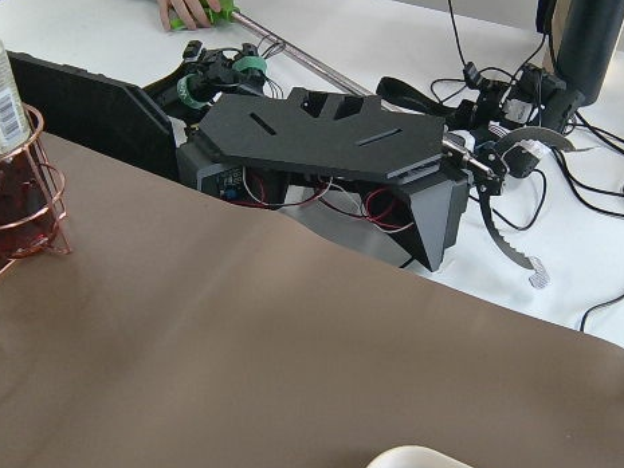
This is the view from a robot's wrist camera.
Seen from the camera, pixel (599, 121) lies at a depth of 0.84 metres.
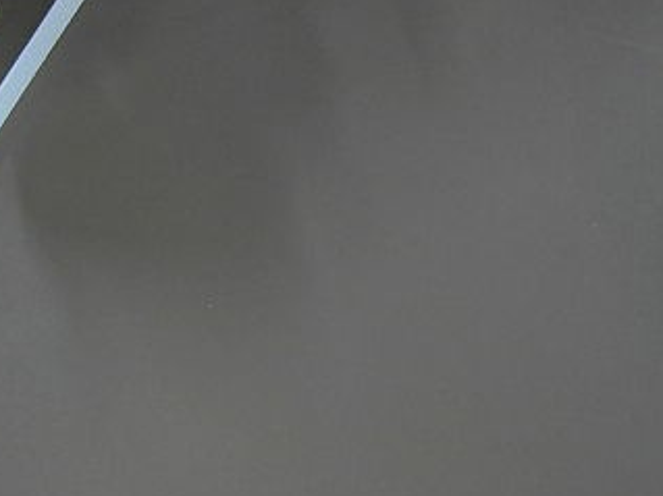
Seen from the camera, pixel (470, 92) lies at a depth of 0.41 metres.
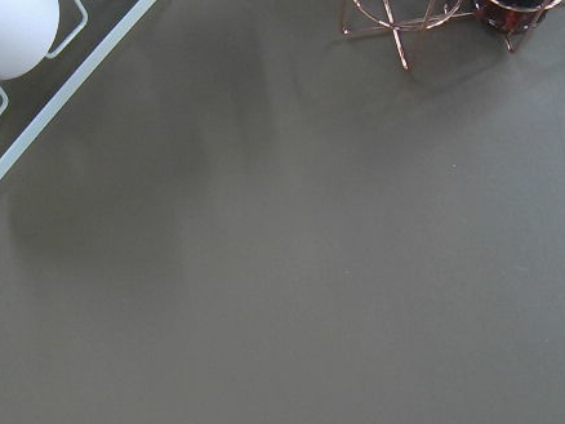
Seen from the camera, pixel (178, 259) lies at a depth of 0.43 metres.
